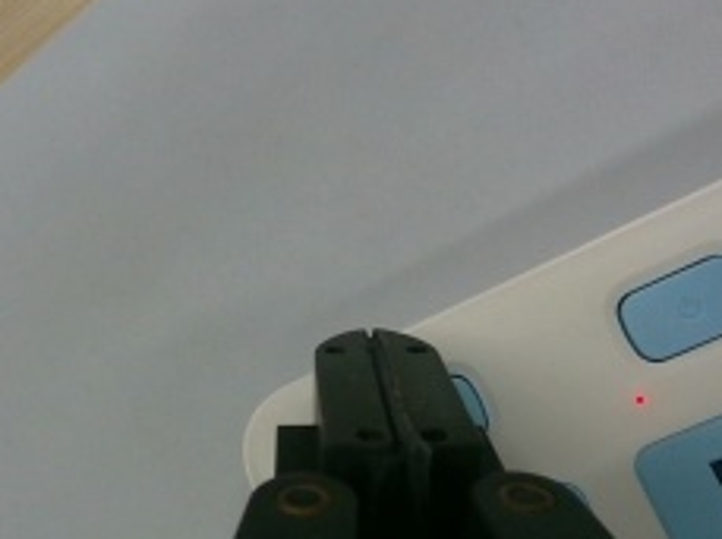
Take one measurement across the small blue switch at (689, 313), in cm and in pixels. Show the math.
Physical span ≈ 1.1 cm
Edges: (673, 275), (702, 342)
Span in the image = √((702 - 673)² + (342 - 275)²) = 73 px
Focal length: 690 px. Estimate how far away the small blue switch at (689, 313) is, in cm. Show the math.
Distance from the camera = focal length × physical span / span in the image = 690 × 1.1 / 73 = 10.4 cm
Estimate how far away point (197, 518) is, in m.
0.150
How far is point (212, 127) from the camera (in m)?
0.161
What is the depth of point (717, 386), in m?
0.098
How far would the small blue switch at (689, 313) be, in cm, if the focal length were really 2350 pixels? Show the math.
Distance from the camera = focal length × physical span / span in the image = 2350 × 1.1 / 73 = 35.4 cm
